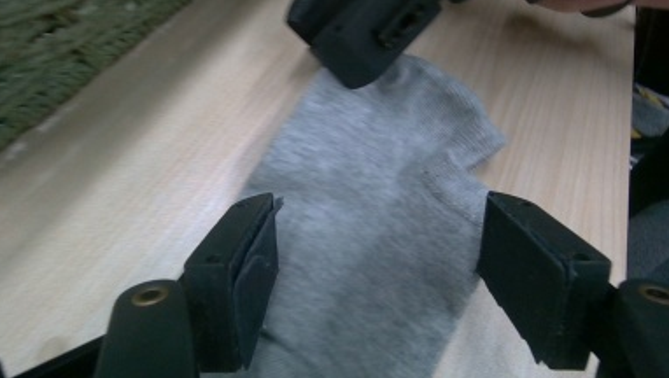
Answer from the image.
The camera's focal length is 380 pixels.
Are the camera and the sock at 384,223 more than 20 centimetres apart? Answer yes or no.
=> no
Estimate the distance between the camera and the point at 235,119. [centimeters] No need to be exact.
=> roughly 14 centimetres
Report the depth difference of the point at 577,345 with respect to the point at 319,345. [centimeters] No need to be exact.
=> roughly -3 centimetres
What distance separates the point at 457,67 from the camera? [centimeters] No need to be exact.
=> roughly 18 centimetres
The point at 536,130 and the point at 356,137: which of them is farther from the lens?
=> the point at 536,130
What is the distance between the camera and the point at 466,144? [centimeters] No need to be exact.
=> roughly 15 centimetres
